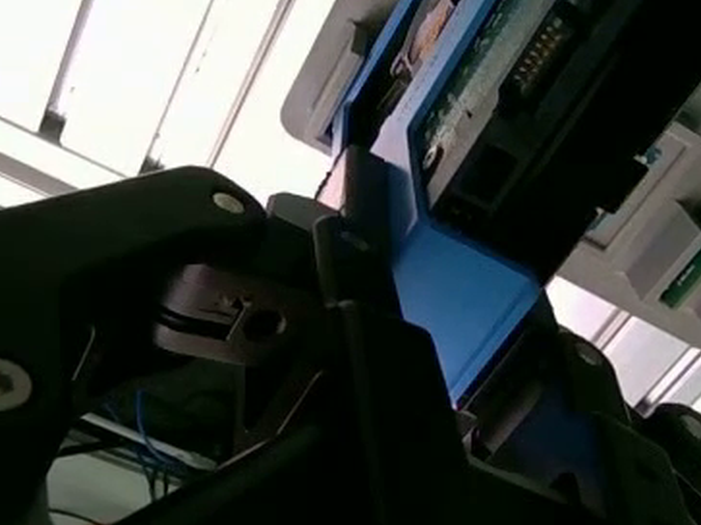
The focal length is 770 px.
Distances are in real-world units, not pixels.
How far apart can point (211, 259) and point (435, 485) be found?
4.7 centimetres

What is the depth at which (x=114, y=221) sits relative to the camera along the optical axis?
97mm

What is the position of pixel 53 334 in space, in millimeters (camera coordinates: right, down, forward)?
(-29, 7, 76)

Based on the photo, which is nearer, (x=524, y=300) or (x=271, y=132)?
(x=524, y=300)

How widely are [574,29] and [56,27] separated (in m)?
0.218

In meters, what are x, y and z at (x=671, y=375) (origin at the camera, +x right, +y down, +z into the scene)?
(0.142, 0.050, 0.334)

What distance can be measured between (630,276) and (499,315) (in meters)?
0.189

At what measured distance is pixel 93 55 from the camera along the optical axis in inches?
10.91

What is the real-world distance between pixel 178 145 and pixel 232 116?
25 millimetres

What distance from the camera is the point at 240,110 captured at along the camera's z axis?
0.934 feet

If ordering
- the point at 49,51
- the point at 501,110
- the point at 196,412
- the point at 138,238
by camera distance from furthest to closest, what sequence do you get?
the point at 196,412
the point at 49,51
the point at 501,110
the point at 138,238

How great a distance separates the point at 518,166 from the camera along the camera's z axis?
0.385 ft

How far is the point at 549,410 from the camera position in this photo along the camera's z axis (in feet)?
0.368

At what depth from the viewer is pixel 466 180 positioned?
0.393ft

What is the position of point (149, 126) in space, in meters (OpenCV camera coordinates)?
(-0.075, -0.051, 0.289)

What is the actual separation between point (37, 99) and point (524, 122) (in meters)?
0.225

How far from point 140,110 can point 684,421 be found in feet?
0.750

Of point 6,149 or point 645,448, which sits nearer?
point 645,448

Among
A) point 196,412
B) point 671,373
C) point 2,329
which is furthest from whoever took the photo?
point 196,412

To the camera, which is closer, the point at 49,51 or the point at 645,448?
the point at 645,448

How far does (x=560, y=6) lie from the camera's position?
0.110m

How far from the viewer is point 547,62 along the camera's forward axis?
4.43 inches

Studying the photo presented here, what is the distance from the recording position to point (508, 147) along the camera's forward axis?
117mm
